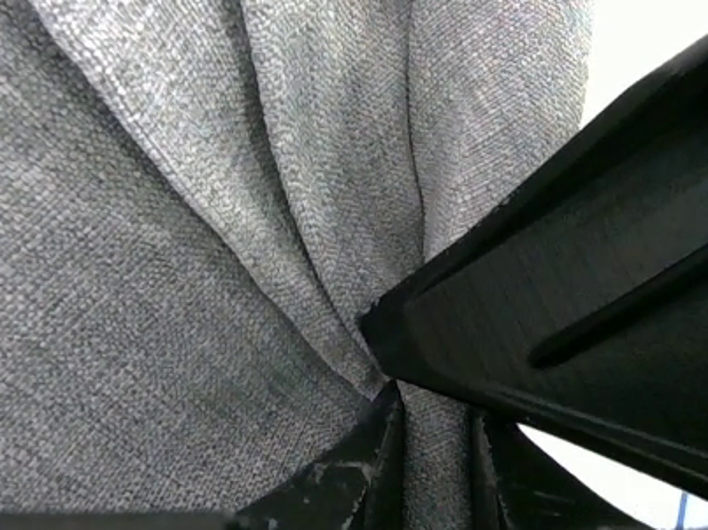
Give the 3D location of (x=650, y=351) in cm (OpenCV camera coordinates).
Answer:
(4.5, 1.3, 9.9)

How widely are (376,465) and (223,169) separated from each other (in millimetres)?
54

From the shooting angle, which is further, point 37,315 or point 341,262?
point 341,262

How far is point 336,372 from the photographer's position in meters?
0.139

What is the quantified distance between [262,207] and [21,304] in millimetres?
41

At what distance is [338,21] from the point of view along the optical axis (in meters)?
0.129

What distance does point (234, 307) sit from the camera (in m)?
0.121

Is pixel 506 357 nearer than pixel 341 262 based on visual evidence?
Yes

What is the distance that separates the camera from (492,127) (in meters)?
0.139

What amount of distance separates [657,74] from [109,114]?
0.076 meters

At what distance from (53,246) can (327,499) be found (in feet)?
0.170

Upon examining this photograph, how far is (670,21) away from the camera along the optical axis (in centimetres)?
24.7

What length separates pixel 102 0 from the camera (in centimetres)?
10.0

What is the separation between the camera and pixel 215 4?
0.112m

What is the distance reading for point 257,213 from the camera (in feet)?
0.402

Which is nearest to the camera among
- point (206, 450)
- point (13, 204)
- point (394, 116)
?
point (13, 204)

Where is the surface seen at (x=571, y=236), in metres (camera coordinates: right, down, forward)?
(0.034, -0.005, 0.106)

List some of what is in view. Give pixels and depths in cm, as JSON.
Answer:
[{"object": "napkin", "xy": [130, 236], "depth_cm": 10.7}]
